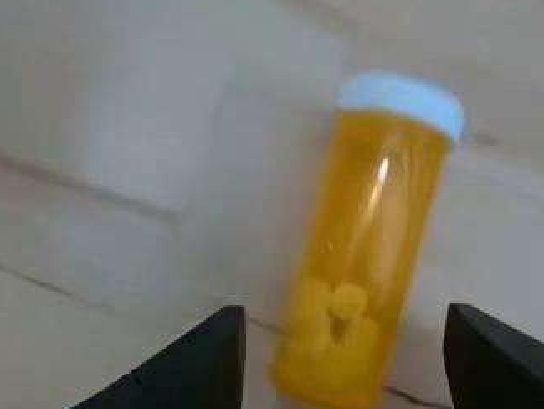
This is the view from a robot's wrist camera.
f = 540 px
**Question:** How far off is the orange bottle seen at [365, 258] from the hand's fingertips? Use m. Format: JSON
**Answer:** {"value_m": 0.014}

